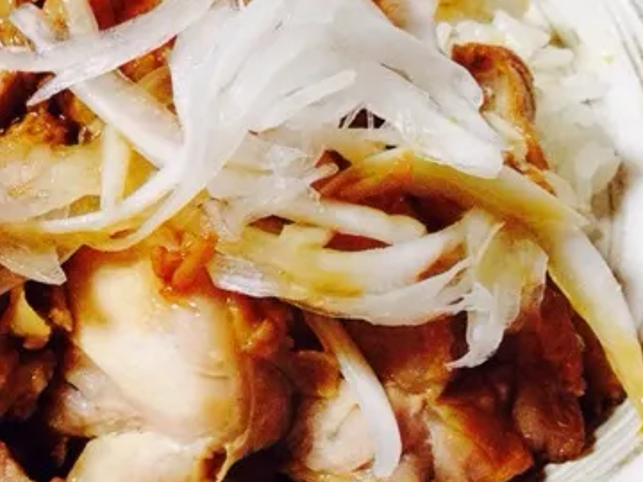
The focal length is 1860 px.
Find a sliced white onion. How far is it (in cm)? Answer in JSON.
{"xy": [563, 261], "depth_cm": 22.0}
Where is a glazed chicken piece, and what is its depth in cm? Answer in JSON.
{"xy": [168, 411], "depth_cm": 20.9}
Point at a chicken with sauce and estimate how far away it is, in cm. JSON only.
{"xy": [150, 318], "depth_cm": 21.0}
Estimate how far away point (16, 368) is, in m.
0.218
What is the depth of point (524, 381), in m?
0.217
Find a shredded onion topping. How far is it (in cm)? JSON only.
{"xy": [286, 143], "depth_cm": 21.0}
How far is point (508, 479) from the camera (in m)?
0.211
